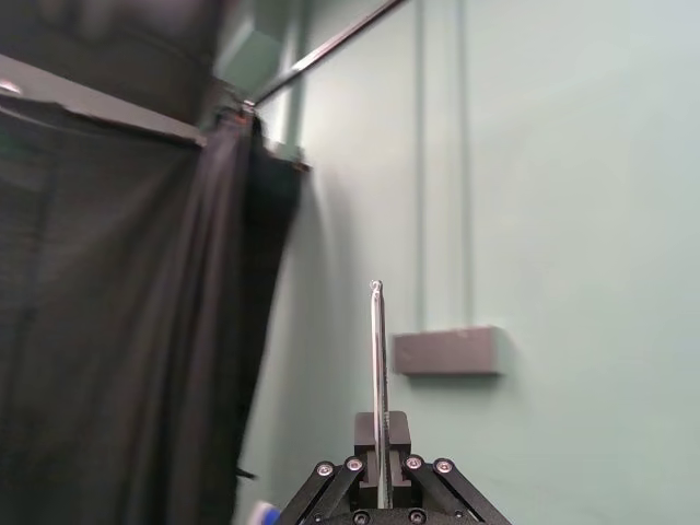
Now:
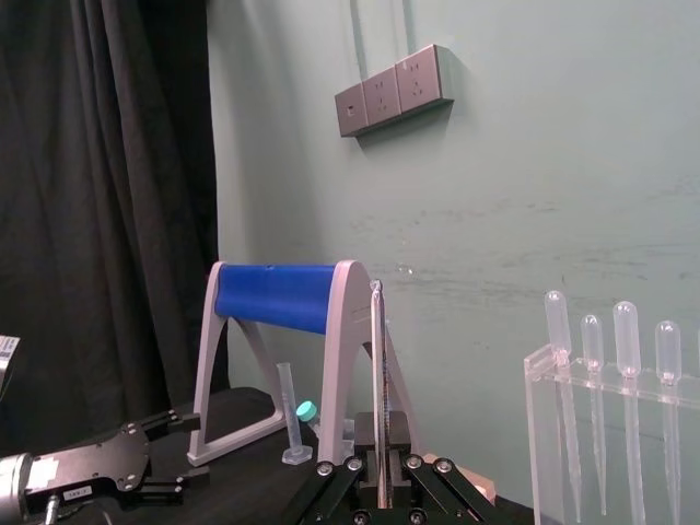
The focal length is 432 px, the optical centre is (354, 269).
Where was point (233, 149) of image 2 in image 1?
[283, 345]
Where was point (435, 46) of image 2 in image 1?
[492, 328]
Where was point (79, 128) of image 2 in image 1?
[158, 311]
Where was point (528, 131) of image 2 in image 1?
[575, 426]
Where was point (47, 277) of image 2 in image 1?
[78, 445]
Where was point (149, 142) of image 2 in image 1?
[218, 343]
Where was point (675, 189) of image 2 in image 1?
out of view
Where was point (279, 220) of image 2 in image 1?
[313, 426]
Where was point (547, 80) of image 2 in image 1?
[594, 385]
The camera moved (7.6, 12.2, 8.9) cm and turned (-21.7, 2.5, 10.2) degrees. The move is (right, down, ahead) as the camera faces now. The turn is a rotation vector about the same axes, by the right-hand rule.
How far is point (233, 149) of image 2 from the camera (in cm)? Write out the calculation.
Same point in image 1: (283, 345)
Lens distortion: small
Corrected for the turn = (283, 345) rotated by (21.7, -2.5, -10.2) degrees = (263, 194)
Shift in y = 194 - 149 = 45 px
Pixels from centre = 194 - 269 = -75 px
Depth = (focal length * move down - pixels from centre * move ahead) / shift = (432 * 12.2 - (-75) * 8.9) / 45 = (5270.4 - (-667.5)) / 45 = 5937.9 / 45 = 132.0 cm
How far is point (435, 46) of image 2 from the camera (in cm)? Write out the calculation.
Same point in image 1: (492, 328)
Lens distortion: small
Corrected for the turn = (492, 328) rotated by (21.7, -2.5, -10.2) degrees = (469, 138)
Shift in y = 138 - 46 = 92 px
Pixels from centre = 138 - 269 = -131 px
Depth = (focal length * move down - pixels from centre * move ahead) / shift = (432 * 12.2 - (-131) * 8.9) / 92 = (5270.4 - (-1165.9)) / 92 = 6436.3 / 92 = 70.0 cm
